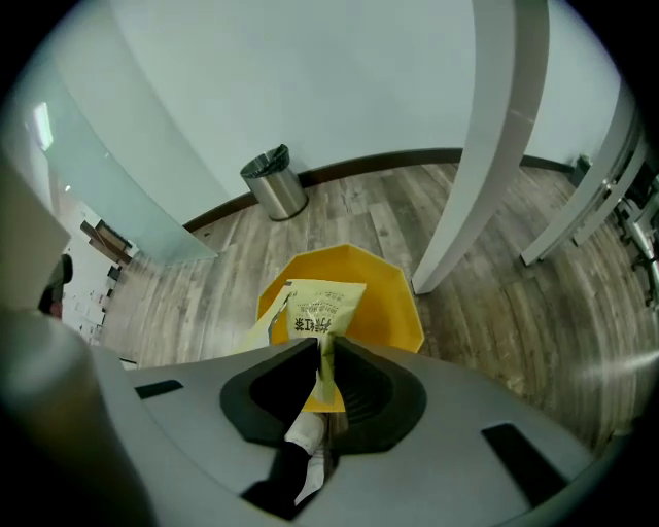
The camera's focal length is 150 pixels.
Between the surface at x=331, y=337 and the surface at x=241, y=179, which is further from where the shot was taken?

The surface at x=241, y=179.

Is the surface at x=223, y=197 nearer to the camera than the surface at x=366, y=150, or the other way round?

The surface at x=366, y=150.

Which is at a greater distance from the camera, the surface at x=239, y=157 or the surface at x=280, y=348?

The surface at x=239, y=157.

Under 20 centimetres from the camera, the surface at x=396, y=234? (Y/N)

N.

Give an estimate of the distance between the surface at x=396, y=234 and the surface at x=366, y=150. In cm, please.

51.3 centimetres.

